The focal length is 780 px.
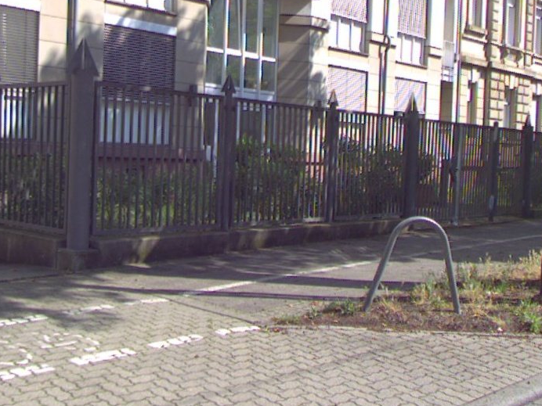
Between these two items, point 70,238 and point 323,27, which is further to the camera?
point 323,27

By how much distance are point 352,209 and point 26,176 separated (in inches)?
229

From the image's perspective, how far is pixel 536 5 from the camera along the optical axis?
33214mm

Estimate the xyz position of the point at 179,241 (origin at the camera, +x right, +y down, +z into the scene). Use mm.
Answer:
(-1136, 456, 9540)

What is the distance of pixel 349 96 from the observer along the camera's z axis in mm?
23303

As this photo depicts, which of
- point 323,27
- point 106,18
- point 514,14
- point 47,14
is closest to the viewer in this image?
point 47,14

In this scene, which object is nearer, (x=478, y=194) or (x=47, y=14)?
(x=47, y=14)

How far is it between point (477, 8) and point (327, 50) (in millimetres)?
10289

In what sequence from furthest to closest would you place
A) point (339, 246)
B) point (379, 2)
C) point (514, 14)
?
point (514, 14), point (379, 2), point (339, 246)

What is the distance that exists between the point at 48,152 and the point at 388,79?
56.5 ft

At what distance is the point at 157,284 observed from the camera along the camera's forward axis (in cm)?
785

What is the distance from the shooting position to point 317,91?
21878 mm

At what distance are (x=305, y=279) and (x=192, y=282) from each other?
1.32 metres

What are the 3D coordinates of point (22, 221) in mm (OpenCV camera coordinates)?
(-3156, 238, 9585)

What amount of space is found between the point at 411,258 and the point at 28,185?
16.5 feet

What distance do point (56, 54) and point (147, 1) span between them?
2985mm

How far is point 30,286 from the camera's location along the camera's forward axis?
24.0ft

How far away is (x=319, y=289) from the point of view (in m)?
8.19

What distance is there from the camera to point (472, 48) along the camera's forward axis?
2941cm

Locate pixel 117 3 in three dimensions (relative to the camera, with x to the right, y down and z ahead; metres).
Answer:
(-3.25, -4.05, 16.00)

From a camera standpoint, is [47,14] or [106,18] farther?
[106,18]

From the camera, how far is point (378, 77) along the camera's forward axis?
958 inches

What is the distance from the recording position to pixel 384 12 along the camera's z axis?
24273 millimetres
